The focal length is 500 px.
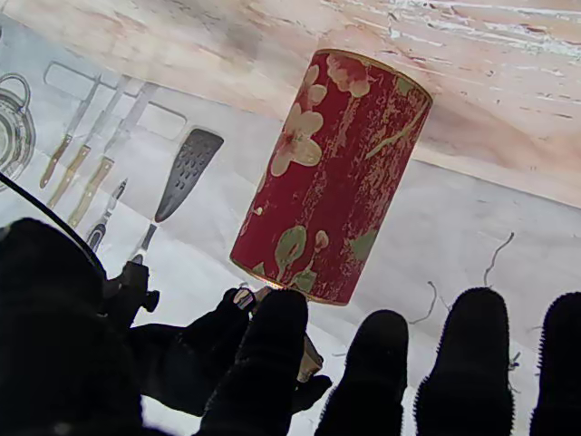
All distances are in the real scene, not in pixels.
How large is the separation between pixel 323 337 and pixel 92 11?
0.46 m

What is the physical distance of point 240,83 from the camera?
605mm

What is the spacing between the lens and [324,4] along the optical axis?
287 millimetres

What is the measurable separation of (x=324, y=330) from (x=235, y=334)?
0.788 feet

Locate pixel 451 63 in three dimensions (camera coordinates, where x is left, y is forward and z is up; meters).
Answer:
(-0.097, 0.292, 0.092)

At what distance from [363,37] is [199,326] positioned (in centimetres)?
25.6

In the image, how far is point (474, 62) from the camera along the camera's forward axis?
0.28 metres

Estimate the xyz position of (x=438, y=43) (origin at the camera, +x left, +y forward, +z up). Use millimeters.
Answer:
(-83, 272, 97)

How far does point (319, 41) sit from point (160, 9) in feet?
0.57

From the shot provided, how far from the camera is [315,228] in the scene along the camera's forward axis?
0.35 metres

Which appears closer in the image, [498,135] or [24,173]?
[498,135]

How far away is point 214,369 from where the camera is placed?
15.55 inches

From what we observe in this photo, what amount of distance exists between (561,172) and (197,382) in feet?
1.15

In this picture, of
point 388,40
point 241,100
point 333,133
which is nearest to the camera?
point 388,40

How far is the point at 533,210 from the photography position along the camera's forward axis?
0.55 meters

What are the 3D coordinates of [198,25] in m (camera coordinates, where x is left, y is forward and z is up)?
(0.080, 0.444, 0.169)

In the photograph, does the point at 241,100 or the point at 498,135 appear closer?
the point at 498,135

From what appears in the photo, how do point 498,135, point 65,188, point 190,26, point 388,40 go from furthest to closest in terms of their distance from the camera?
point 65,188 > point 190,26 > point 498,135 > point 388,40

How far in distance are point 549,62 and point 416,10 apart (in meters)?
0.07

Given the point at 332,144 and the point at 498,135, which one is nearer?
the point at 332,144

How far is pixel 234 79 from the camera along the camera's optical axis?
597mm

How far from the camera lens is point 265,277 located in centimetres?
35.5

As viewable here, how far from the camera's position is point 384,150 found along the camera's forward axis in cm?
35.6
